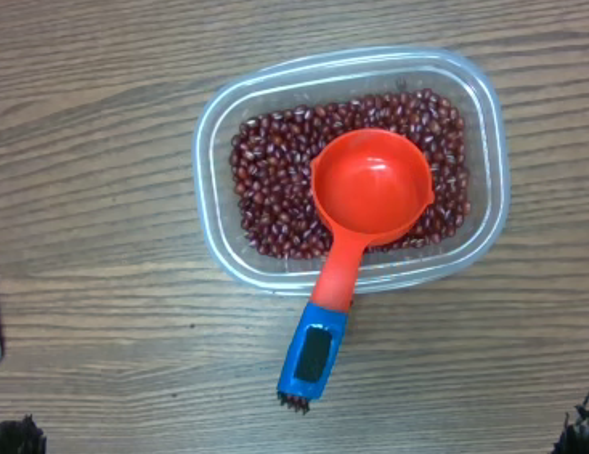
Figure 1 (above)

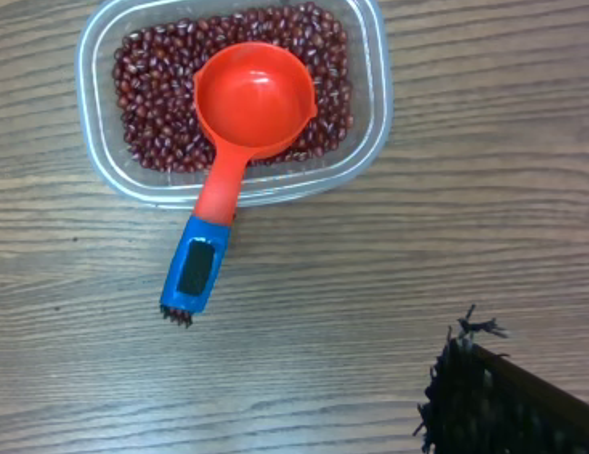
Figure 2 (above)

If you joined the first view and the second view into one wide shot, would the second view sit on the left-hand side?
no

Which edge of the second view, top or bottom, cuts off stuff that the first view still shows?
top

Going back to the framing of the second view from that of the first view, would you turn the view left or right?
right

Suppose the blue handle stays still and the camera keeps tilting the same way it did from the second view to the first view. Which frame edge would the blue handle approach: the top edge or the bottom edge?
the bottom edge

